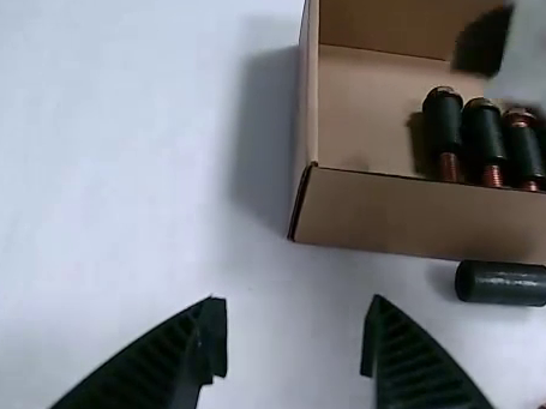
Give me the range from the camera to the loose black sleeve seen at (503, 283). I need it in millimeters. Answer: The loose black sleeve seen at (503, 283) sits about 230 mm away.
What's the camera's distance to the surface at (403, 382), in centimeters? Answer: 10.0 cm.
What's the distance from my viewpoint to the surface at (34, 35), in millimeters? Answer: I'd estimate 332 mm.
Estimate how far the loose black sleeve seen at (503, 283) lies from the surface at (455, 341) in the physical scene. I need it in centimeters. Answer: ~3.1 cm
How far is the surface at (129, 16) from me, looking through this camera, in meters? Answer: About 0.358 m from the camera.
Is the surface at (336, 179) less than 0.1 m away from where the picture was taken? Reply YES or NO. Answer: NO
